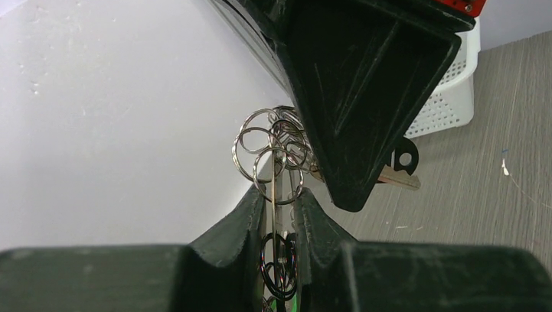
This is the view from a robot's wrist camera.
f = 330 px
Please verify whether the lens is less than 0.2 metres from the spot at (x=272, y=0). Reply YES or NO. YES.
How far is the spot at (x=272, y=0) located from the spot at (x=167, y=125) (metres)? Roughly 0.670 metres.
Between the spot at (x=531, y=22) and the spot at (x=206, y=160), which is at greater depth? I'd go with the spot at (x=206, y=160).
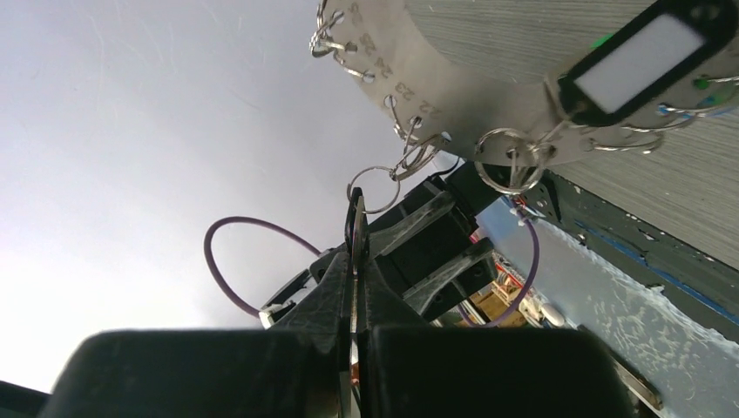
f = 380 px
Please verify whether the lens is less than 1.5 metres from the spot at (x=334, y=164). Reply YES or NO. YES.
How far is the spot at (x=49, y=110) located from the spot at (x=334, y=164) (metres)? Roughly 0.444 metres.
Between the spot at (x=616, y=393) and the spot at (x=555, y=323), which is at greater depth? I'd go with the spot at (x=555, y=323).
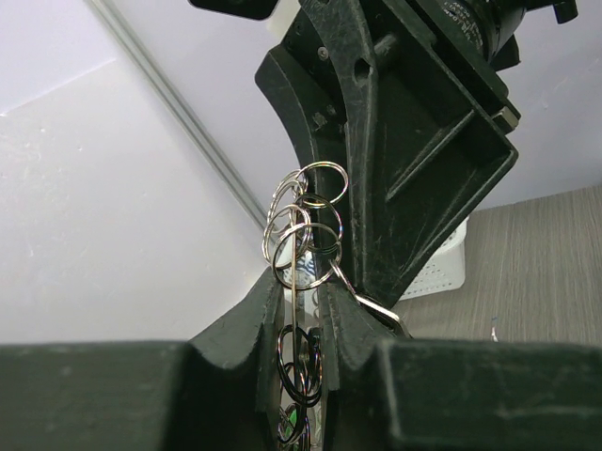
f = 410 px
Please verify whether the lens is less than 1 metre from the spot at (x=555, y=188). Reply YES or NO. YES.
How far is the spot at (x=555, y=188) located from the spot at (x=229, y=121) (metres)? Roughly 0.640 metres.
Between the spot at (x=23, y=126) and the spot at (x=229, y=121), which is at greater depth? I'd go with the spot at (x=229, y=121).
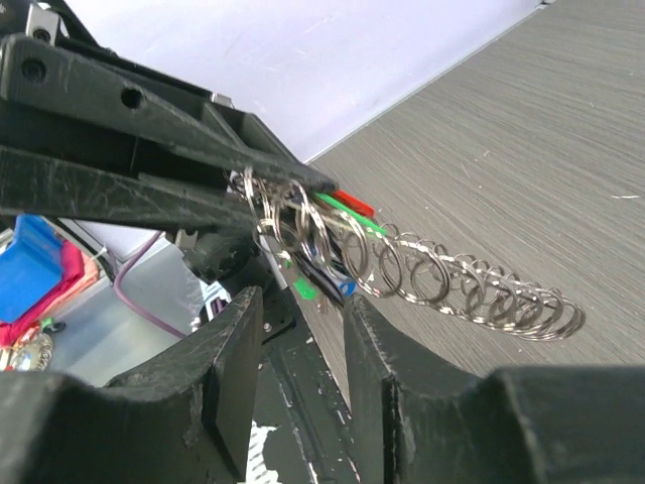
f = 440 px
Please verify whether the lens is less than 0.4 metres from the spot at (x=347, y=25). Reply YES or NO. NO.
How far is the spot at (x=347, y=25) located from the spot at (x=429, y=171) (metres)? Roughly 0.329 metres.
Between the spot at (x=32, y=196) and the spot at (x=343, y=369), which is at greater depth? I'd go with the spot at (x=343, y=369).
